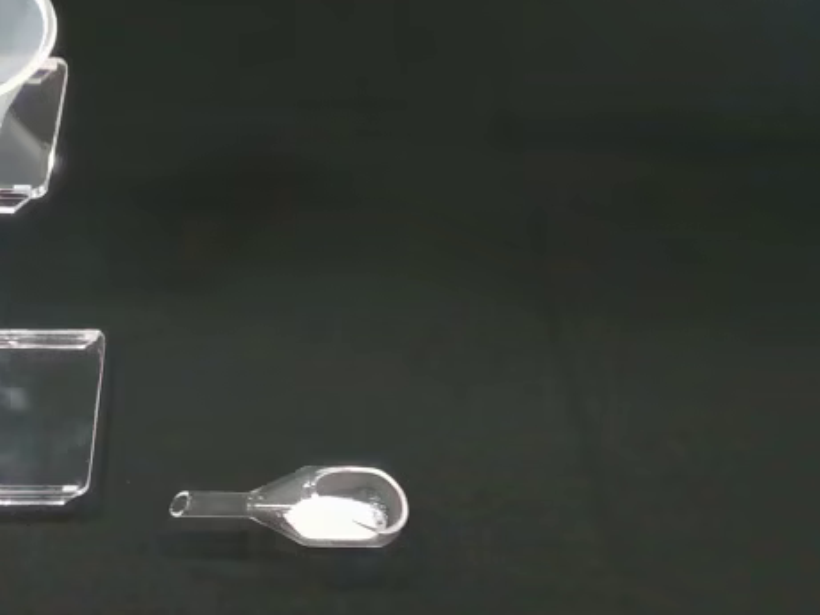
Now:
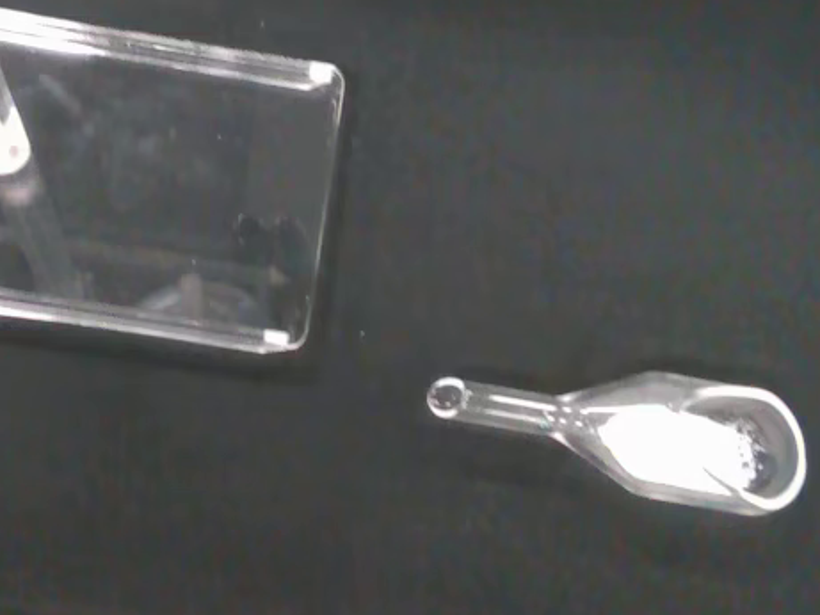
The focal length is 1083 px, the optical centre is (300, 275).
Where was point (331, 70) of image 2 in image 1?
[97, 332]
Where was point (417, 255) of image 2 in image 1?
[160, 431]
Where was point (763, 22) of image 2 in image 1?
[366, 275]
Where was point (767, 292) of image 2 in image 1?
[383, 422]
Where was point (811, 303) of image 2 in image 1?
[411, 425]
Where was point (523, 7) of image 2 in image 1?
[217, 286]
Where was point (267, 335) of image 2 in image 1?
[64, 489]
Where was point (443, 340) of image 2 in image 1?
[180, 478]
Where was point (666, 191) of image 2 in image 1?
[315, 374]
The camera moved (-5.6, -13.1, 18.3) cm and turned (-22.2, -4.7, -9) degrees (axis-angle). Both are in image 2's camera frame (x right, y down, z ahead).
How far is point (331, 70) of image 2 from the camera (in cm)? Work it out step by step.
In image 1: (97, 332)
Lens distortion: small
With the camera's turn undone = (97, 332) rotated by (22.2, 4.7, 9) degrees = (207, -126)
Parallax in y = -126 - 70 = -196 px
Pixels from centre = -126 - 275 = -401 px
Depth = (focal length × move down - pixels from centre × move ahead) / parallax = (1083 × (-13.1) - (-401) × 18.3) / (-196) = (-14187.3 - (-7338.3)) / (-196) = -6849 / (-196) = 34.9 cm
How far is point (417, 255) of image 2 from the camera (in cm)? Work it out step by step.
In image 1: (160, 431)
Lens distortion: small
With the camera's turn undone = (160, 431) rotated by (22.2, 4.7, 9) degrees = (259, -11)
Parallax in y = -11 - 255 = -266 px
Pixels from centre = -11 - 275 = -286 px
Depth = (focal length × move down - pixels from centre × move ahead) / parallax = (1083 × (-13.1) - (-286) × 18.3) / (-266) = (-14187.3 - (-5233.8)) / (-266) = -8953.5 / (-266) = 33.7 cm
